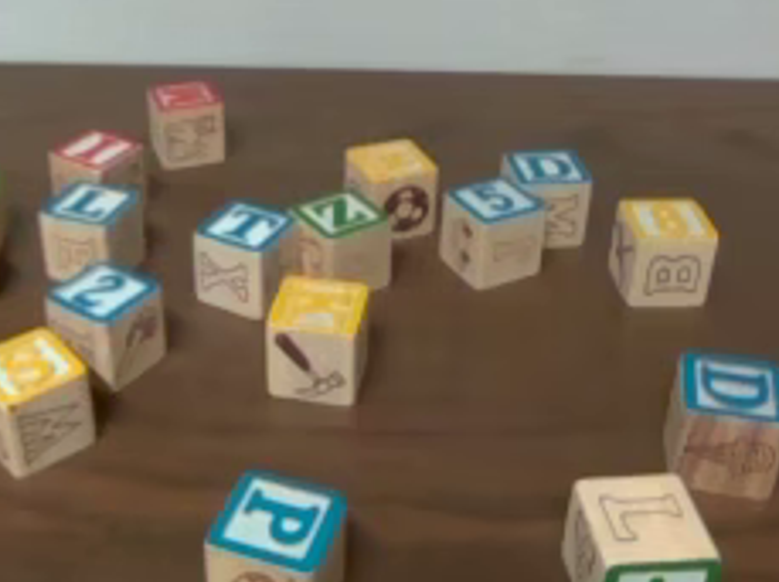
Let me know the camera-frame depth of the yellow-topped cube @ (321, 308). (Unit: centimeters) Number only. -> 37.0
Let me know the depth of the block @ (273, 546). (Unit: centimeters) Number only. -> 28.4
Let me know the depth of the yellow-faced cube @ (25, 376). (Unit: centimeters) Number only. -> 34.4
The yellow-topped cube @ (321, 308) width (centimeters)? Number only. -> 3.3
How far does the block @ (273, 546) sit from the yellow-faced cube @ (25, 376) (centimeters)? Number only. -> 10.4
